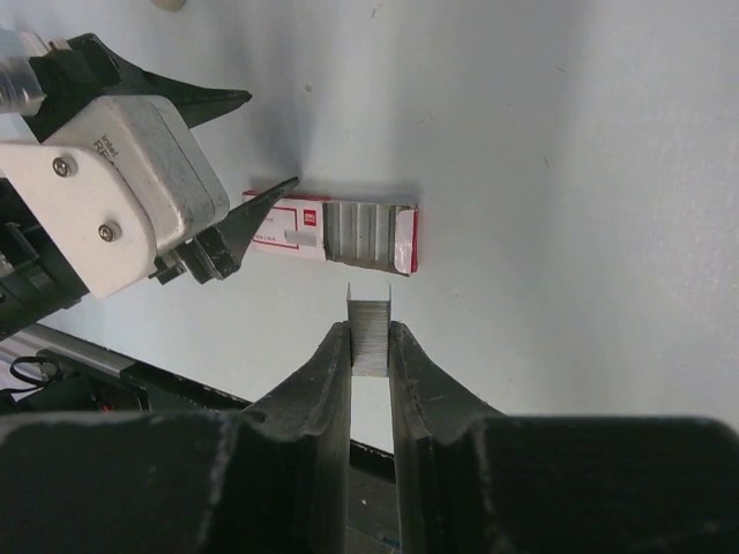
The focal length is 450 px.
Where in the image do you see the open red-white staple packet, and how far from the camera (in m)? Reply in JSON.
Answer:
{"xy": [346, 231], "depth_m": 0.285}

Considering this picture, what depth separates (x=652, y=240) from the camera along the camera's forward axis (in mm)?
204

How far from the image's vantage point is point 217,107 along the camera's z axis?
0.821ft

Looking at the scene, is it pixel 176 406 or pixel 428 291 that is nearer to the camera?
pixel 428 291

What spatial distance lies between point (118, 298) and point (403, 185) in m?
0.34

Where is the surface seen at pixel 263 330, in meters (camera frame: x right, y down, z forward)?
(-0.087, 0.040, 0.355)

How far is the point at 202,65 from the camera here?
0.30 metres

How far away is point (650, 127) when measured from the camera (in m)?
0.19

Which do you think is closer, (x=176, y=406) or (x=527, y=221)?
(x=527, y=221)

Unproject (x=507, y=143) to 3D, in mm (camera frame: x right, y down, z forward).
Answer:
(66, -68, 223)

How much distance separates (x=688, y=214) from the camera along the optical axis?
19.4cm

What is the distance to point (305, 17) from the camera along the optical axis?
0.840 ft

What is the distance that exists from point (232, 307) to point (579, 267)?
261 millimetres

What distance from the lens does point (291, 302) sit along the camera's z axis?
0.33 metres

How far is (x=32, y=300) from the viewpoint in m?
0.19

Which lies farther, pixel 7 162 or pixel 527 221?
pixel 527 221

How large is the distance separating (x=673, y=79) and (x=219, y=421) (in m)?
0.22

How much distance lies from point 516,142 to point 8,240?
229 millimetres
